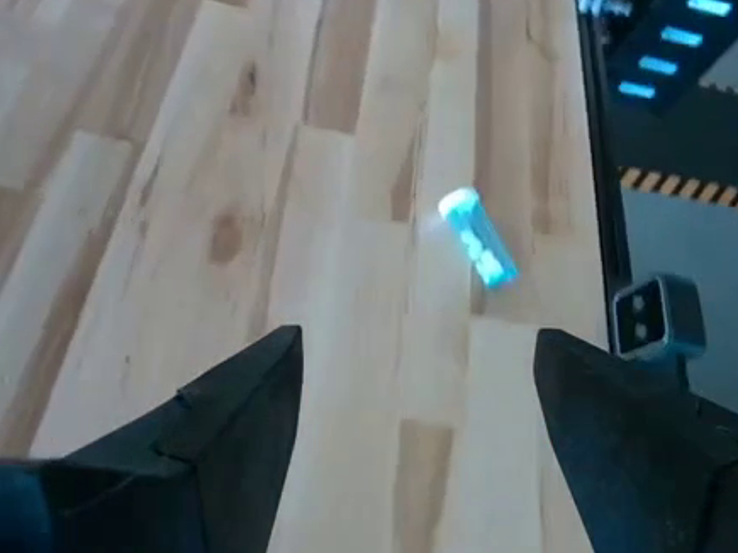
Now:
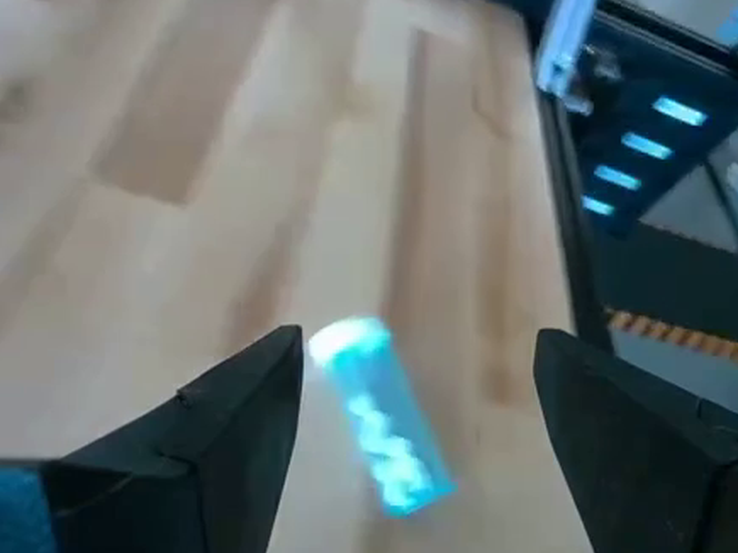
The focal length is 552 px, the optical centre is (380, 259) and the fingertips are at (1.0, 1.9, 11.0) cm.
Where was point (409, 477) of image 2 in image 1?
[494, 270]
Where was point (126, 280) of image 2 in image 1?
[334, 183]
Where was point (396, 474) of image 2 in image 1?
[487, 268]
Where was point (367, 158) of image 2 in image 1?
[456, 89]
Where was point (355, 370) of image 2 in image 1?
[462, 217]
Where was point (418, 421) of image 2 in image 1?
[497, 241]
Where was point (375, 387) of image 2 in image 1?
[474, 225]
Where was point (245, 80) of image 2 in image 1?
[371, 42]
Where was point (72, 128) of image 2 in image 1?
[283, 93]
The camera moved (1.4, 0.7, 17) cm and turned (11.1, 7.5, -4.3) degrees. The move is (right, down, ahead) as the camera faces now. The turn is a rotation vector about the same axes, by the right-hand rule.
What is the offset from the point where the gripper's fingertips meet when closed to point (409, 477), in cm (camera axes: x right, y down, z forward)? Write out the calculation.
In image 1: (494, 270)
Lens distortion: small
Without the rotation = (494, 270) rotated by (-11.1, -7.5, 4.3) degrees = (417, 384)
Disparity in y = 384 - 477 = -93 px
Pixels from centre = 384 - 259 = 125 px
Depth = (focal length * move down - pixels from centre * move ahead) / disparity = (552 * 0.7 - 125 * 17) / (-93) = (386.4 - 2125) / (-93) = -1738.6 / (-93) = 18.7 cm
Right of the camera = (x - centre x) * depth / focal length = (409 - 380) * 18.7 / 552 = 1.0 cm
Down from the camera = (y - centre y) * depth / focal length = (477 - 259) * 18.7 / 552 = 7.4 cm
From the fingertips = (right, down, depth) - fingertips = (1.0, 7.4, 18.7) - (1.0, 1.9, 11.0) = (0.0, 5.5, 7.7) cm
If I closed now, would that point be between the fingertips? no
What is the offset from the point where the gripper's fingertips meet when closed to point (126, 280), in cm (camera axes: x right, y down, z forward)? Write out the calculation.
In image 1: (334, 183)
Lens distortion: small
Without the rotation = (334, 183) rotated by (-11.1, -7.5, 4.3) degrees = (262, 284)
Disparity in x = 262 - 126 = 136 px
Pixels from centre = 262 - 380 = -118 px
Depth = (focal length * move right - pixels from centre * move ahead) / disparity = (552 * 1.4 - (-118) * 17) / 136 = (772.8 - (-2006)) / 136 = 2778.8 / 136 = 20.4 cm
Right of the camera = (x - centre x) * depth / focal length = (126 - 380) * 20.4 / 552 = -9.4 cm
Down from the camera = (y - centre y) * depth / focal length = (280 - 259) * 20.4 / 552 = 0.8 cm
From the fingertips = (right, down, depth) - fingertips = (-9.4, 0.8, 20.4) - (1.0, 1.9, 11.0) = (-10.4, -1.1, 9.4) cm
If I closed now, would that point be between the fingertips? no
